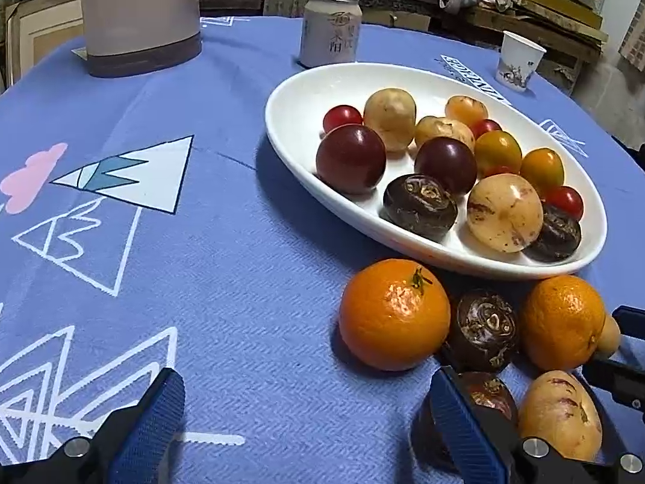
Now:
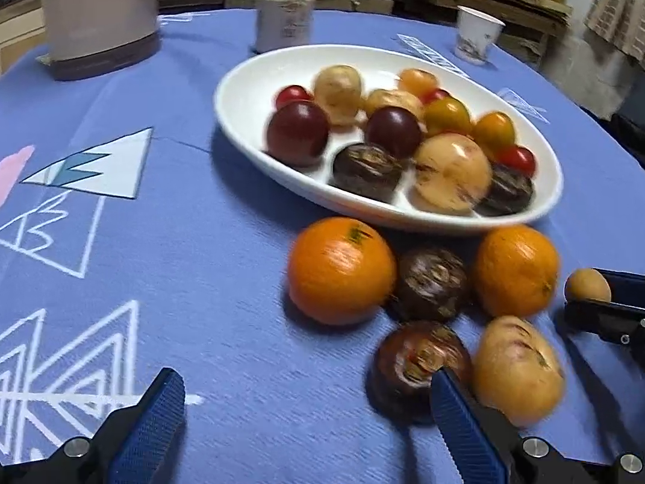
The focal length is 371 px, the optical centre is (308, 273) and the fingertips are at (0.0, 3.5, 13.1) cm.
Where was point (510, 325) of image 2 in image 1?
[558, 381]
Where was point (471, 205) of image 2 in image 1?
[522, 248]
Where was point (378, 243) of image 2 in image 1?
[437, 290]
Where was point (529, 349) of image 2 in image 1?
[574, 405]
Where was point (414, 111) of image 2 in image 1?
[467, 143]
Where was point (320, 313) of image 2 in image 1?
[375, 359]
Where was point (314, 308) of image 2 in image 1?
[369, 355]
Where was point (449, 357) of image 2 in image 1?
[498, 410]
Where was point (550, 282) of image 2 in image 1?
[595, 336]
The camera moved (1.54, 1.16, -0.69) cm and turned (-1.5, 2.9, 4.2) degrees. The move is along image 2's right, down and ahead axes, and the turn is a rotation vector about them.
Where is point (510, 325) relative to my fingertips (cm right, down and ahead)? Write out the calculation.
In image 1: (558, 381)
Lens distortion: too large to triangulate
Depth ≈ 13.0 cm
Right of the camera ≈ 8.0 cm
Down from the camera ≈ 2.1 cm
Offset = (right, down, depth) − fingertips = (8.0, 2.1, 13.0) − (0.0, 3.5, 13.1) = (8.0, -1.4, -0.1) cm
Between the fingers? no
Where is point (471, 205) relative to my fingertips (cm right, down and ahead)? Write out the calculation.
In image 1: (522, 248)
Lens distortion: too large to triangulate
Depth ≈ 19.1 cm
Right of the camera ≈ 9.2 cm
Down from the camera ≈ -3.8 cm
Offset = (right, down, depth) − fingertips = (9.2, -3.8, 19.1) − (0.0, 3.5, 13.1) = (9.2, -7.3, 6.0) cm
Between the fingers? no
